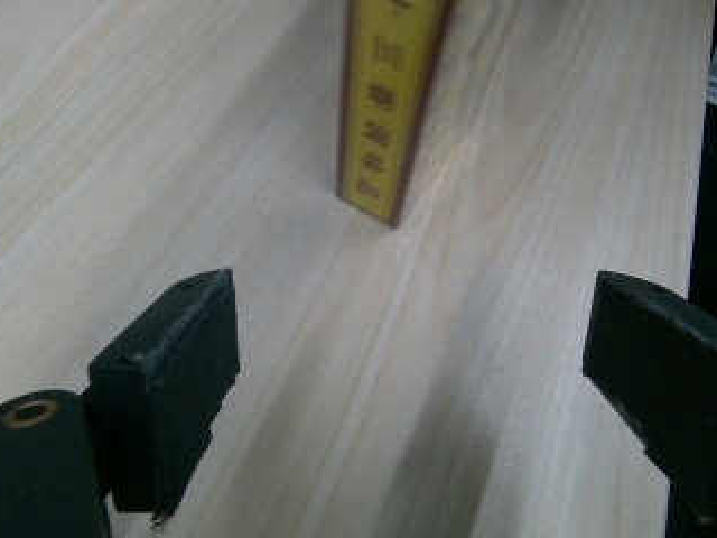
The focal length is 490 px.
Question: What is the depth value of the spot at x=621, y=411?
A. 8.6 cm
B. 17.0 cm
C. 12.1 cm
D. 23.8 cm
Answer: A

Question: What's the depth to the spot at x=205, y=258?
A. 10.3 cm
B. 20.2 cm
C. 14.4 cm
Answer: C

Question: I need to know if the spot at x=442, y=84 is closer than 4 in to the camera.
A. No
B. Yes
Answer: A

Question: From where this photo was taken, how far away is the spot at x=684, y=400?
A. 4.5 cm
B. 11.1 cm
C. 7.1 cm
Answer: C

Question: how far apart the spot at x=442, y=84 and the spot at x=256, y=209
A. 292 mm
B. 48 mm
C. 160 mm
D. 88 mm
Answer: D

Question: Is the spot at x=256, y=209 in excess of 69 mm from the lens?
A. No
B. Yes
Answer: B

